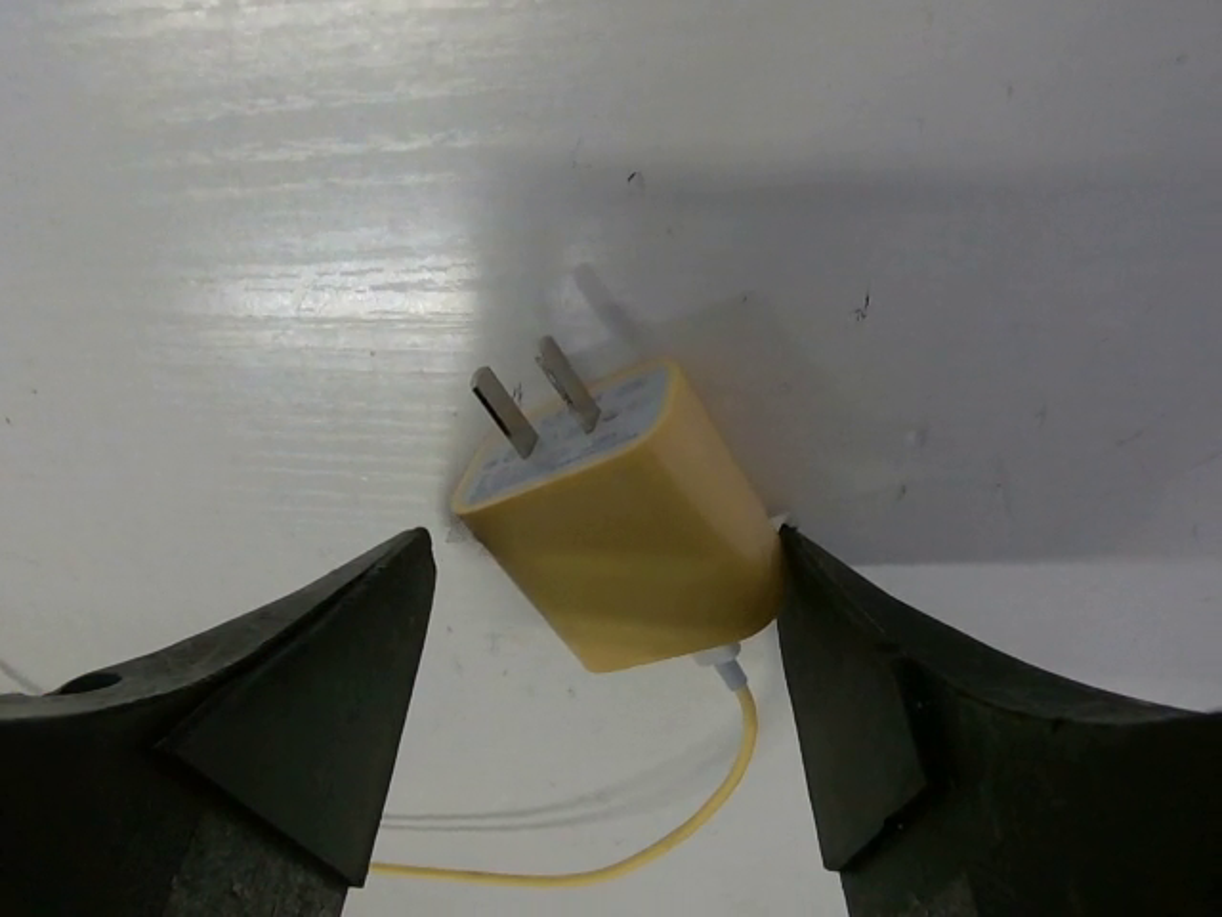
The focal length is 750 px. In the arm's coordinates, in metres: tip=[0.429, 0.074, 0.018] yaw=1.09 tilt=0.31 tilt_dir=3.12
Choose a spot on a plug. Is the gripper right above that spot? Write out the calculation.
Plug: at (617, 507)
Going straight down, the gripper lands at: (599, 547)
Error right in the image ~ 0.008 m
Error up in the image ~ 0.028 m
Image right, in the arm's axes = (cos(yaw), sin(yaw)) = (cos(1.09), sin(1.09)) = (0.462, 0.887)
Image up, in the arm's axes = (-sin(yaw), cos(yaw)) = (-0.887, 0.462)
Move = error right * image right + error up * image up = 0.008 * (0.462, 0.887) + 0.028 * (-0.887, 0.462) = (-0.021, 0.020) m
Goal = tip + move = (0.429, 0.074) + (-0.021, 0.020) = (0.408, 0.094) m
Distance to move = sqrt((-0.021)**2 + 0.020**2) = 0.029 m
Lined up (within 0.02 m)? 0.029 >= 0.02, so no
